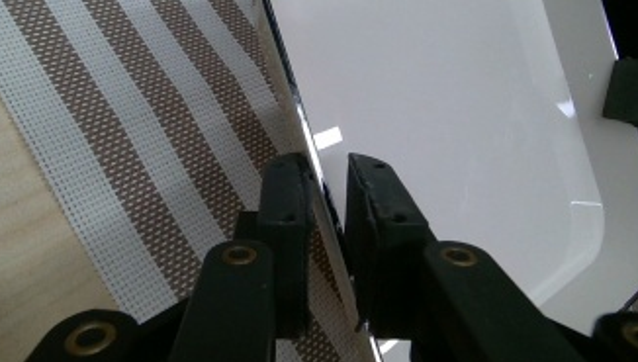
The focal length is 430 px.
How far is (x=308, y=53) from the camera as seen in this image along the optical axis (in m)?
0.13

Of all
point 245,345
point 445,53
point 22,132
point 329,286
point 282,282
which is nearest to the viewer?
point 245,345

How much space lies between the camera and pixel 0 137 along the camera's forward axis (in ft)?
0.37

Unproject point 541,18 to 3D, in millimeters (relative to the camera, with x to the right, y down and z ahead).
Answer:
(95, -70, 187)

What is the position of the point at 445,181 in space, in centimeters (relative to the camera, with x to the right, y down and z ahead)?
(4.5, 0.0, 15.6)

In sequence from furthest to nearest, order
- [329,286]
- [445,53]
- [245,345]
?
[445,53] → [329,286] → [245,345]

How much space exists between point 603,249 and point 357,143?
0.13m

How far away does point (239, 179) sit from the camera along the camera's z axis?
0.14m

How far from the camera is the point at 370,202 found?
0.08 meters

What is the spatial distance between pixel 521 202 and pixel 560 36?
0.07 meters

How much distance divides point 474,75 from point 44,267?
16.3 centimetres

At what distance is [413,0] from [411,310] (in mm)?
129

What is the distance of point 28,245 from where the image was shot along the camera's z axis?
107mm

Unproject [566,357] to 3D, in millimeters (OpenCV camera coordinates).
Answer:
(28, 20, 51)

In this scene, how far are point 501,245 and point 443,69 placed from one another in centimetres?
7.2

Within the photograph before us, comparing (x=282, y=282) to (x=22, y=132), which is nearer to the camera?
(x=282, y=282)

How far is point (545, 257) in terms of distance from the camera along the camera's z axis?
178 mm

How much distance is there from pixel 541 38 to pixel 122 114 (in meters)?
0.17

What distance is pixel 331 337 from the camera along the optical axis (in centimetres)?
14.1

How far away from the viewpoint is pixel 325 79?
0.435 feet

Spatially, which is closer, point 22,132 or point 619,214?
point 22,132

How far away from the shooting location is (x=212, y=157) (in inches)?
5.59

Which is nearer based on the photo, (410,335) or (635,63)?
(410,335)
